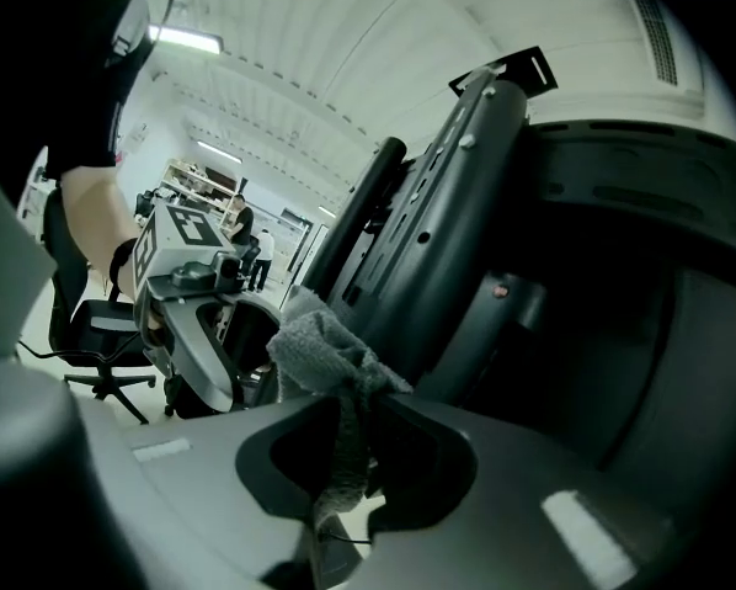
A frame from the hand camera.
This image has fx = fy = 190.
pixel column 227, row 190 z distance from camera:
3.49 metres
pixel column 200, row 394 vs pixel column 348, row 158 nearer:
pixel column 200, row 394
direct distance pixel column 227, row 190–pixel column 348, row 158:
3.27 metres
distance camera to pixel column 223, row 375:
0.09 metres
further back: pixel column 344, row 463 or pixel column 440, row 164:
pixel column 440, row 164
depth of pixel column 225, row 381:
0.09 metres
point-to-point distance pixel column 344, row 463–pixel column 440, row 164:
0.31 metres
